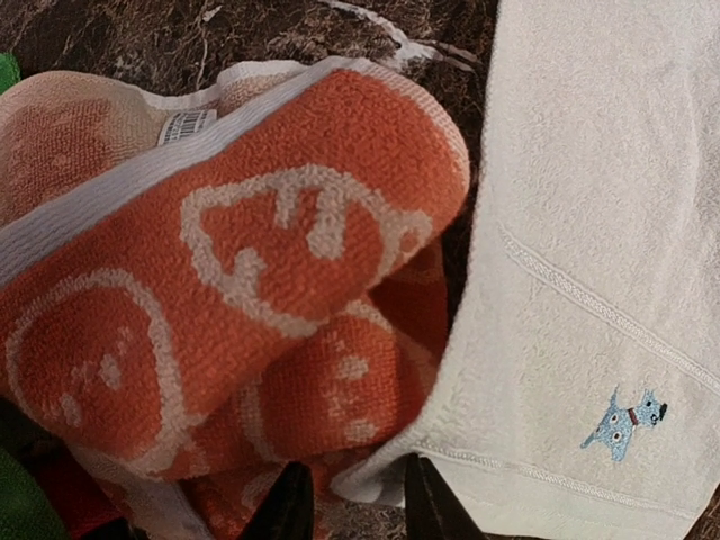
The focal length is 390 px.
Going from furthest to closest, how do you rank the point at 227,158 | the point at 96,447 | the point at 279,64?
the point at 279,64 → the point at 227,158 → the point at 96,447

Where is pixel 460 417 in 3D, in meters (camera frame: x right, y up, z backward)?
(0.036, -0.048, -0.117)

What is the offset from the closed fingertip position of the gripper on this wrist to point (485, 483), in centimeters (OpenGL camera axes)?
(4.9, -2.7, -3.3)

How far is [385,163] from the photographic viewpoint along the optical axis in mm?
76

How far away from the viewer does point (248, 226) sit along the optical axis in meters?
0.076

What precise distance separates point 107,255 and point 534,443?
0.158 metres

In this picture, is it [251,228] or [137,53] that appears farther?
[137,53]

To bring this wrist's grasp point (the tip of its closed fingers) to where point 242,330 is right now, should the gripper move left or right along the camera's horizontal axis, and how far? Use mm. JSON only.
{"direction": "left", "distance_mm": 22}

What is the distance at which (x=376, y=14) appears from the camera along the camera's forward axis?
0.125m

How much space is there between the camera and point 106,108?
0.095m

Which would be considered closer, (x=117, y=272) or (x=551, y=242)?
(x=117, y=272)

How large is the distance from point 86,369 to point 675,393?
0.223m

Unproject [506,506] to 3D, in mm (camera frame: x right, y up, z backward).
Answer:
(65, -97, -130)

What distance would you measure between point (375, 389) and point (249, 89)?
0.092 metres

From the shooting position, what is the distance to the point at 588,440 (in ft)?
0.436

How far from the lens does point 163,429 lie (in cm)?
6.5

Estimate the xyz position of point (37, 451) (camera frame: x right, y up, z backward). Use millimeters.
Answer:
(-114, -66, -98)

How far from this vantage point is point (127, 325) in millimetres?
68

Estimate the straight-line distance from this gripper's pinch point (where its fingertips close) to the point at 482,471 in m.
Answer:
0.059

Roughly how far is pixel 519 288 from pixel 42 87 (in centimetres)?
18.3

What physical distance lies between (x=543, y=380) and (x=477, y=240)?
0.198ft

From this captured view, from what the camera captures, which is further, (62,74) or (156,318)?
(62,74)

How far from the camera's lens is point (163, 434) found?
0.213 ft

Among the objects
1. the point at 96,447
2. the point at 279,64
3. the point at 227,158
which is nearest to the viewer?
the point at 96,447

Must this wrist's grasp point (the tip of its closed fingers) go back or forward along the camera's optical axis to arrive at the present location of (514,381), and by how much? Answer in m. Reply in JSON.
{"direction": "forward", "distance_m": 0.036}

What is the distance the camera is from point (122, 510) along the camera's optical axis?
0.103 meters
